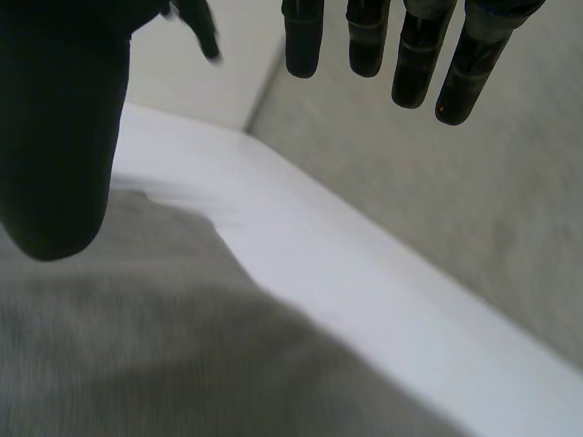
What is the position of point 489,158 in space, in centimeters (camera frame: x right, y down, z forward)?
(31.3, -9.5, 62.1)

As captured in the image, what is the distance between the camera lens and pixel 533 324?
0.578m

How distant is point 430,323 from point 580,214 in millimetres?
285

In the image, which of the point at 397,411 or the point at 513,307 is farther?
the point at 513,307

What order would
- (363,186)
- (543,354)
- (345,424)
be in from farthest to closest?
1. (363,186)
2. (543,354)
3. (345,424)

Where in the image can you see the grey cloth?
(123,356)

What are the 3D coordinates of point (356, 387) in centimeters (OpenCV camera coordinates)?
(4.9, 12.9, 30.1)

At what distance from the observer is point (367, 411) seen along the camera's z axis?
28.4cm

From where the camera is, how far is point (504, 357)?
1.559ft

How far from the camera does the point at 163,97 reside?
74.6cm

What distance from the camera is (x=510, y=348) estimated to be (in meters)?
0.510

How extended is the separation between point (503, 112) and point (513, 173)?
97mm

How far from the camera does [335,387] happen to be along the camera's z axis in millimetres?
290

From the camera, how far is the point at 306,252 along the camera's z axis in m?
0.478

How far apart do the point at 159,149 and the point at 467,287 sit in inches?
20.45

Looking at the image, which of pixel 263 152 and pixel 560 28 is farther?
pixel 263 152

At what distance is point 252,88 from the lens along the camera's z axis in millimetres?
885

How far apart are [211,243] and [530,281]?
47.9 centimetres
